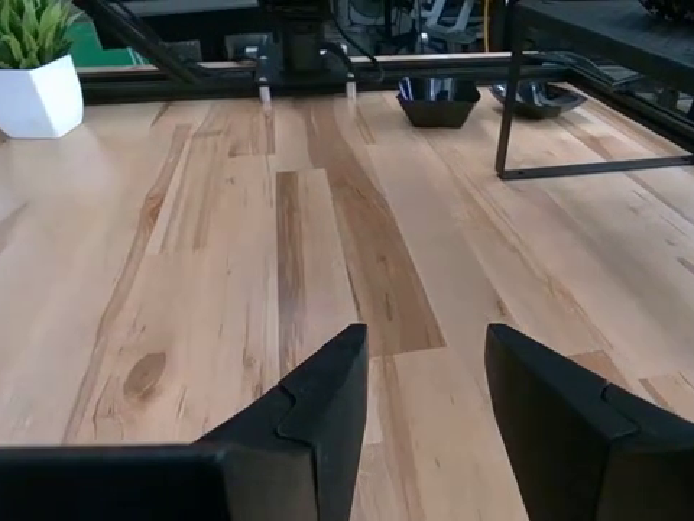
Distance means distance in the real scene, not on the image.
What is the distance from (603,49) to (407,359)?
0.200 meters

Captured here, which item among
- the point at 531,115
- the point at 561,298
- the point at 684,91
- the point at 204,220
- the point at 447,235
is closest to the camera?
the point at 684,91

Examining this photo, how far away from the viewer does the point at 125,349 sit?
0.261 m

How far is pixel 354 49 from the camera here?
25.49 inches

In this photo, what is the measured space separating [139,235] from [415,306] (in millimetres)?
206

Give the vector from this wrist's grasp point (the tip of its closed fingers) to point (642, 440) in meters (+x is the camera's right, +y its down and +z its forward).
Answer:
(0.015, 0.002, -0.053)

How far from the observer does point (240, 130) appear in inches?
20.11

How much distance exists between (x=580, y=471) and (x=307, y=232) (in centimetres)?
29.6

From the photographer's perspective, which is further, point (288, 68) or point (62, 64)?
point (288, 68)

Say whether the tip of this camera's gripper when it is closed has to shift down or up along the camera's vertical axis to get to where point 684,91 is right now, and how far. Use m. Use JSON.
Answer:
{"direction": "up", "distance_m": 0.095}

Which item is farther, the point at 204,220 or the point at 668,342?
the point at 204,220

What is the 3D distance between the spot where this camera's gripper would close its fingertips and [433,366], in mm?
138

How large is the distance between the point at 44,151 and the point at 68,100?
62mm

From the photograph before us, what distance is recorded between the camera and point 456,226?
0.346 metres

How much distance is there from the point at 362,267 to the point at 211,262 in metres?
0.099

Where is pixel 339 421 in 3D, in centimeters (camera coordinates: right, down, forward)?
(-0.1, 2.5, 7.3)

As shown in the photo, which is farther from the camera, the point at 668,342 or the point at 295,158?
the point at 295,158

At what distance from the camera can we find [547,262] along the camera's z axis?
0.306 meters

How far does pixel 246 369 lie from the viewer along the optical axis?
0.803ft

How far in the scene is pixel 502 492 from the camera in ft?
0.604

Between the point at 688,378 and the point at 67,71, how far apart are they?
1.892 feet

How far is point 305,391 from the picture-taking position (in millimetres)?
74

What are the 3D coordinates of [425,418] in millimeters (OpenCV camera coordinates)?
(37, 73, 214)

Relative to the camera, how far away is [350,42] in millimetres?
625

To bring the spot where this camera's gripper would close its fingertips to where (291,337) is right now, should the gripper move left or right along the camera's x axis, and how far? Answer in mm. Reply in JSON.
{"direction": "left", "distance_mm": 51}

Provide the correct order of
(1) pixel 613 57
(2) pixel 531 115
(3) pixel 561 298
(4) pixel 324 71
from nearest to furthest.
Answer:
(1) pixel 613 57
(3) pixel 561 298
(2) pixel 531 115
(4) pixel 324 71

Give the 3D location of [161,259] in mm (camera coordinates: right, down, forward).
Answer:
(-122, 0, 327)
